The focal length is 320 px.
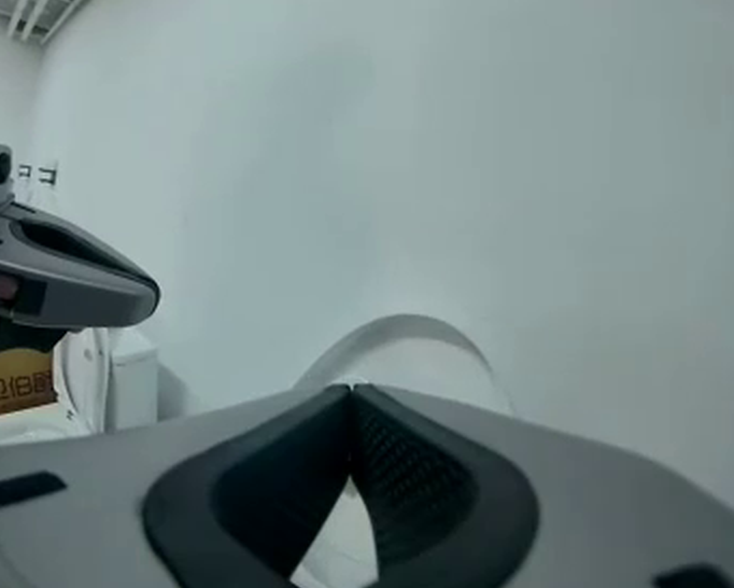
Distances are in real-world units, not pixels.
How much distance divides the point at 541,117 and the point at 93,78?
2149mm

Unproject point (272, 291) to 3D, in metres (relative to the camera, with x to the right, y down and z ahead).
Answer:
(-0.196, -0.001, 0.661)

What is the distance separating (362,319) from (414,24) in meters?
0.553

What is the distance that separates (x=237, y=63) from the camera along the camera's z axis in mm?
665

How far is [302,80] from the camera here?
583 millimetres

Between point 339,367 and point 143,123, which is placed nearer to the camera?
point 339,367

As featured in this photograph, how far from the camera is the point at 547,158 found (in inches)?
16.32

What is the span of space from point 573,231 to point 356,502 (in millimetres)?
519

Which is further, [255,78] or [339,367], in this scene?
[255,78]

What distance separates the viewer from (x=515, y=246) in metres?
0.451

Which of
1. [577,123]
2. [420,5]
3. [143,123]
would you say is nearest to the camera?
[577,123]

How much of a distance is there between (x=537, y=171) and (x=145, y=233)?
3.496ft

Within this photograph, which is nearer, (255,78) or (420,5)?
(420,5)

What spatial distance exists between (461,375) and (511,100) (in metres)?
0.419

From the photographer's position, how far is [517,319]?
461mm

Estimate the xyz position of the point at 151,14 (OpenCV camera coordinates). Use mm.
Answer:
(-929, -1154, 890)

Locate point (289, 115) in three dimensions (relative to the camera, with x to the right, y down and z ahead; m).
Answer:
(-0.164, -0.374, 0.604)

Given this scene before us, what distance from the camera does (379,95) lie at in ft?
1.686

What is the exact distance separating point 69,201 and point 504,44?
2045 mm

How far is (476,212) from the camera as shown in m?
0.469

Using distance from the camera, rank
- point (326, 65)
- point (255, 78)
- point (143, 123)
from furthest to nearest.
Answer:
point (143, 123), point (255, 78), point (326, 65)

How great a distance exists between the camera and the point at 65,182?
1353 mm

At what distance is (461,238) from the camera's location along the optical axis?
1.584 feet
